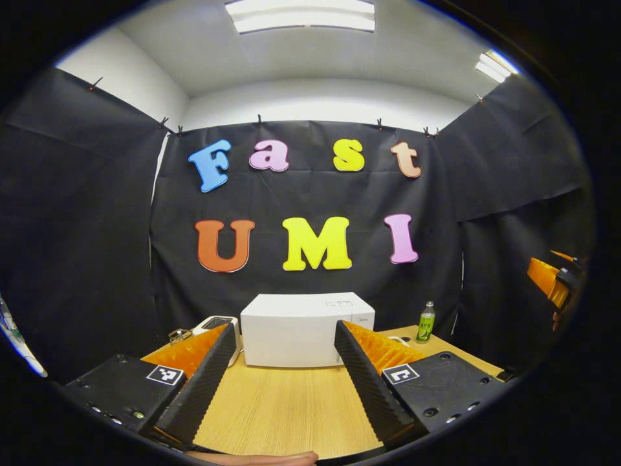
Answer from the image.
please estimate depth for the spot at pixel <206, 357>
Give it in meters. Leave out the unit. 0.080
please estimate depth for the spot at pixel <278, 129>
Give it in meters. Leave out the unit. 1.118
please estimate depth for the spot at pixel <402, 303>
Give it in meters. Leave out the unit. 0.996
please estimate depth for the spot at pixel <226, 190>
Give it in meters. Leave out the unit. 1.037
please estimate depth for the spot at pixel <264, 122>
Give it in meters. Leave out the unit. 1.122
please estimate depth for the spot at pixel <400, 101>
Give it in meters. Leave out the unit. 1.641
